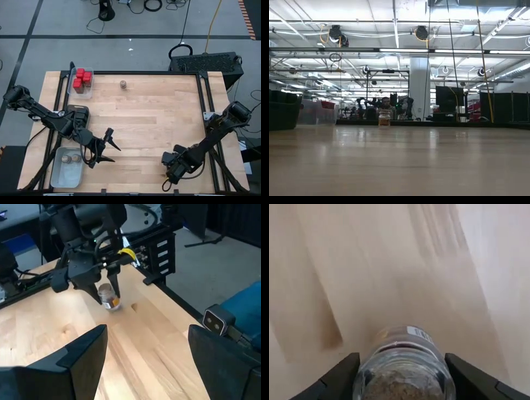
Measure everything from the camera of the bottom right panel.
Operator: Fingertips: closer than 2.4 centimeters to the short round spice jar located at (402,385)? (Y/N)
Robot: N
